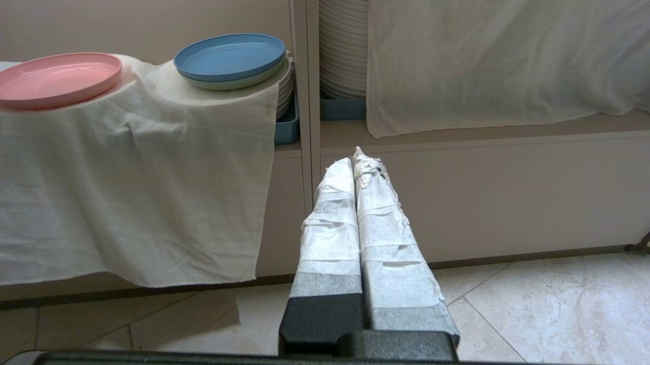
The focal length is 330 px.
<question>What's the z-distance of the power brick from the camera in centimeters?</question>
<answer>Not found</answer>
<question>blue plate visible?</question>
<answer>Yes</answer>
<question>Could you check which is nearer to the camera, the spot at 22,44 or the pink plate?</question>
<answer>The pink plate</answer>
